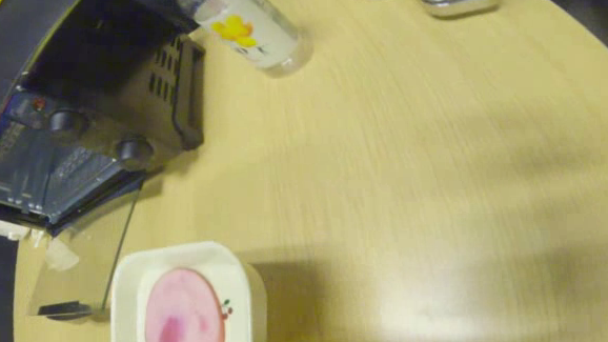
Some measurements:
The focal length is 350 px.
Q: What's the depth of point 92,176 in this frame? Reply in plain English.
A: Point 92,176 is at a depth of 39.1 centimeters.
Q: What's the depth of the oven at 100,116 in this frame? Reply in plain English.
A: The oven at 100,116 is at a depth of 24.5 centimeters.
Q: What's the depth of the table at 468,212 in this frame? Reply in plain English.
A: The table at 468,212 is at a depth of 18.6 centimeters.
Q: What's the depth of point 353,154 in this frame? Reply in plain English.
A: Point 353,154 is at a depth of 24.5 centimeters.
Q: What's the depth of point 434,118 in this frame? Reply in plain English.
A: Point 434,118 is at a depth of 22.4 centimeters.
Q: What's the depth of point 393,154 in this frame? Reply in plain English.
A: Point 393,154 is at a depth of 22.9 centimeters.
